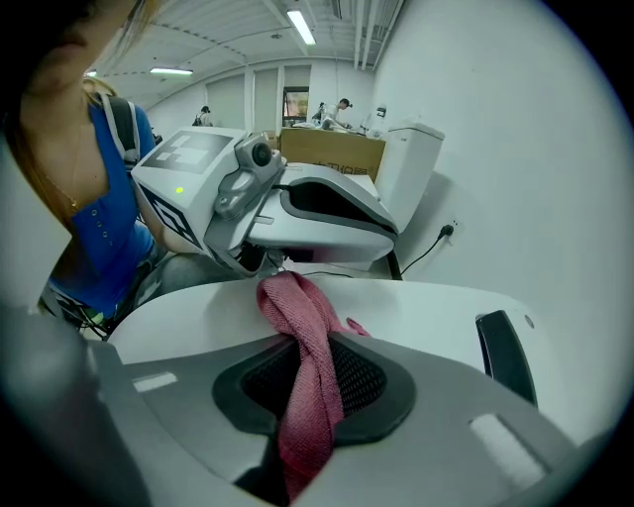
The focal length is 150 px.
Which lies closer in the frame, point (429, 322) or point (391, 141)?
point (429, 322)

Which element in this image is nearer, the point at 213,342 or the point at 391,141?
the point at 213,342

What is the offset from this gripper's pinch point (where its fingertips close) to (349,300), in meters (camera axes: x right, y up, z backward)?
(0.040, 0.010, -0.040)

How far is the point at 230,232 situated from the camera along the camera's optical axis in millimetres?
89

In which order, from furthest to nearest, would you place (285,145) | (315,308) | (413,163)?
(285,145), (413,163), (315,308)

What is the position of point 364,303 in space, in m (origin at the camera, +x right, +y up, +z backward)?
(0.047, -0.046, -0.143)

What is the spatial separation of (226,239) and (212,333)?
10.3 cm

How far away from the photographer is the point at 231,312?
139 mm

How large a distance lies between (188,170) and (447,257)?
62.5 centimetres

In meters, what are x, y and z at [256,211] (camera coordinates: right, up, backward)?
(-0.041, 0.031, -0.095)

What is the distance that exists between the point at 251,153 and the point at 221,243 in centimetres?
6.4

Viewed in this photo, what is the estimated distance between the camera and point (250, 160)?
8.8cm

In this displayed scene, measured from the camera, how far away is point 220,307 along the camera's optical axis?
0.469 feet

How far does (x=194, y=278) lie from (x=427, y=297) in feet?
1.009

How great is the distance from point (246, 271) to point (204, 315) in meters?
0.074

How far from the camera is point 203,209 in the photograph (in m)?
0.079

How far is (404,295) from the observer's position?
0.144 metres

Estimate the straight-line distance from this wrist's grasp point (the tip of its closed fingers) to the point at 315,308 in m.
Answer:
0.017

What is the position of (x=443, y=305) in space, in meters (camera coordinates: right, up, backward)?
(0.135, -0.051, -0.128)

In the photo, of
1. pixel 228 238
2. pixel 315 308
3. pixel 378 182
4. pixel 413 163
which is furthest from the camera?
pixel 378 182

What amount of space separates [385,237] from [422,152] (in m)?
0.521

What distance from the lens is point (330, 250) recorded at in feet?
0.311

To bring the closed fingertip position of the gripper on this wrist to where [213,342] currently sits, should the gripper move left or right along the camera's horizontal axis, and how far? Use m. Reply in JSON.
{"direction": "left", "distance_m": 0.091}

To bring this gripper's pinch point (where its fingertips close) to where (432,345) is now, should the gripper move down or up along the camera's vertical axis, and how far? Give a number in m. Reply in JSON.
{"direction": "down", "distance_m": 0.024}

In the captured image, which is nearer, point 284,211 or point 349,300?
point 284,211

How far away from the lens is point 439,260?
449mm

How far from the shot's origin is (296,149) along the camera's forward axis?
2.624 feet
